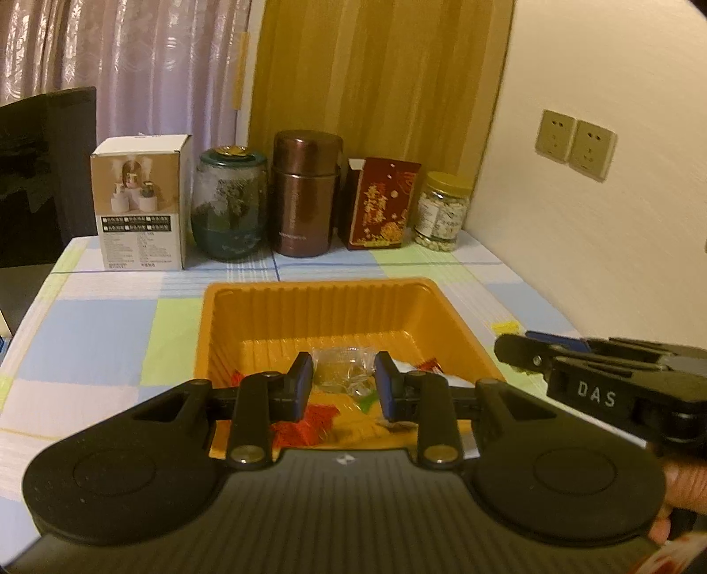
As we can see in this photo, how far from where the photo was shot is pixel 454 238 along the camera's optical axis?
2.069 feet

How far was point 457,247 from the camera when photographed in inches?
26.29

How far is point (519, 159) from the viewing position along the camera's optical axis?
57.7cm

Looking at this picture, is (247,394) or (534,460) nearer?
(534,460)

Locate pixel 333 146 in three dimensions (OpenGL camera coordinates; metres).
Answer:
(-0.018, 0.201, -0.473)

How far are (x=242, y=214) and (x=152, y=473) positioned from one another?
0.441m

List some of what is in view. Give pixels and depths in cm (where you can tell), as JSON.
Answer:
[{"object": "red box", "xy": [380, 203], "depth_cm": 54.6}, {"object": "nut jar", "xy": [442, 212], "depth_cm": 59.4}, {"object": "brown canister", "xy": [305, 194], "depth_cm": 49.1}, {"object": "orange tray", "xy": [309, 305], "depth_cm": 37.0}, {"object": "glass jar", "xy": [230, 208]}, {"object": "white box", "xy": [142, 208], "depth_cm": 38.0}]

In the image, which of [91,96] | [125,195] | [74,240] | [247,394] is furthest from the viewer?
[91,96]

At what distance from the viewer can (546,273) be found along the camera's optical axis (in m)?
0.544

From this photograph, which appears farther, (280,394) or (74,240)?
(74,240)

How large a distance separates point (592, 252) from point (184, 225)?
2.157ft

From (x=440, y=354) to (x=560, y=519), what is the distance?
0.334 meters

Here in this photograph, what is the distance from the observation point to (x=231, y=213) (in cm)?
44.7

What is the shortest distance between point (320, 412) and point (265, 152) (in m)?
0.431

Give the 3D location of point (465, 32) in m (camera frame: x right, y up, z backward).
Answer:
(0.239, 0.491, -0.490)

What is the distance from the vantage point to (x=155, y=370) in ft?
0.970

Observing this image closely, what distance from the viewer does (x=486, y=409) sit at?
0.080 meters

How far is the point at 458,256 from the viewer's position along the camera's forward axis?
0.631 metres
